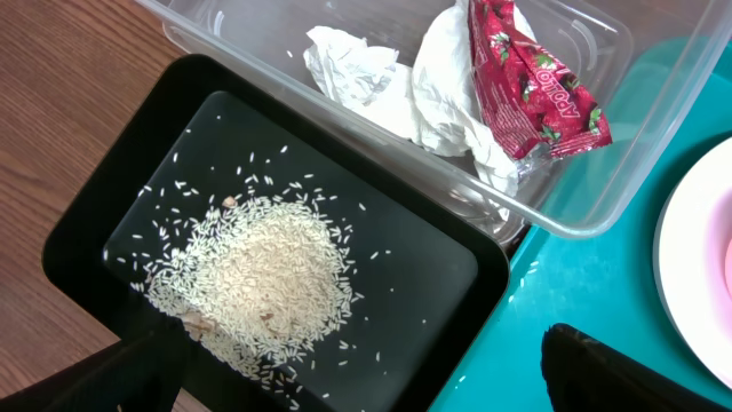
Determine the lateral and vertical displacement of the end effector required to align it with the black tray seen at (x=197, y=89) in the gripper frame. Move 13.0 cm left and 2.8 cm up.
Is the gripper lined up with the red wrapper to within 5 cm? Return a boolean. False
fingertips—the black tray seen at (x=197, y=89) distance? I estimate 25.8 cm.
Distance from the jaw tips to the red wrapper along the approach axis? That'd be 14.2 cm.
